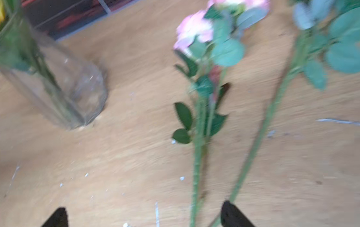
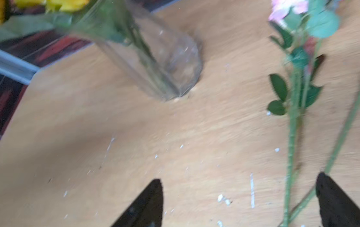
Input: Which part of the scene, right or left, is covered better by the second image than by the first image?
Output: Left
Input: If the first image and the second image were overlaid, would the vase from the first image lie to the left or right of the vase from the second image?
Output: Left
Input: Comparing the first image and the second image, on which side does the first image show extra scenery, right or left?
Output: Right
